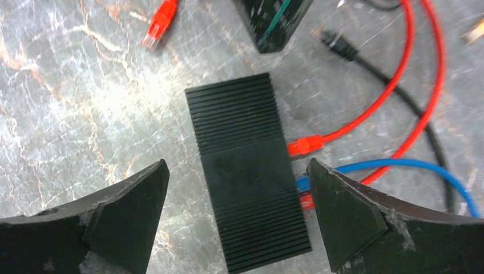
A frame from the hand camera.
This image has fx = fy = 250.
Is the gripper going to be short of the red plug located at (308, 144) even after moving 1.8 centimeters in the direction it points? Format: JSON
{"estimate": true}
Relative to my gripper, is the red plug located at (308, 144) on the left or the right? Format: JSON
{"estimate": "right"}
